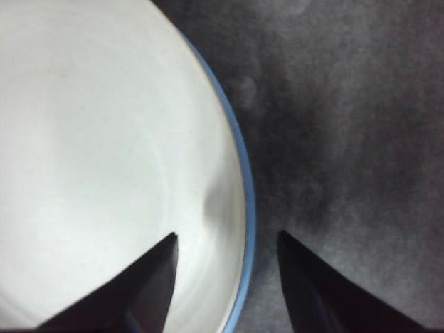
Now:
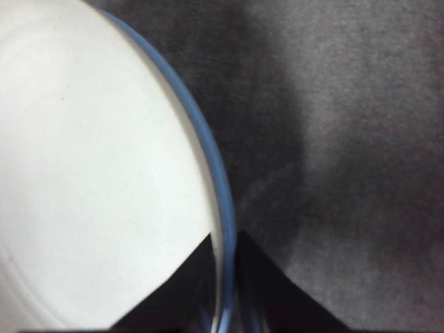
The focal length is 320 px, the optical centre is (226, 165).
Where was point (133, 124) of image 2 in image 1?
out of view
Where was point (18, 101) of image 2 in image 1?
out of view
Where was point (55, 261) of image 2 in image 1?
out of view
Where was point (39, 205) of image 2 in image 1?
out of view
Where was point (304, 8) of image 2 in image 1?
out of view
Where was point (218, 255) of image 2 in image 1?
on the gripper
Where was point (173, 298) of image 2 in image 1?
on the gripper
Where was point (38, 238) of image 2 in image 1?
out of view
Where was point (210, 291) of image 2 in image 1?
on the gripper
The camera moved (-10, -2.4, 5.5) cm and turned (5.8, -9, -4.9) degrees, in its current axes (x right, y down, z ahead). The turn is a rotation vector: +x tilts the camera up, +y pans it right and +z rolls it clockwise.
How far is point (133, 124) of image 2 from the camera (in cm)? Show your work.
Same point in image 1: out of view, so can't triangulate
Estimated depth: about 14.8 cm
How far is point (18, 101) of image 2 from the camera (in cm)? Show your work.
Same point in image 1: out of view, so can't triangulate
Estimated depth: about 17.3 cm
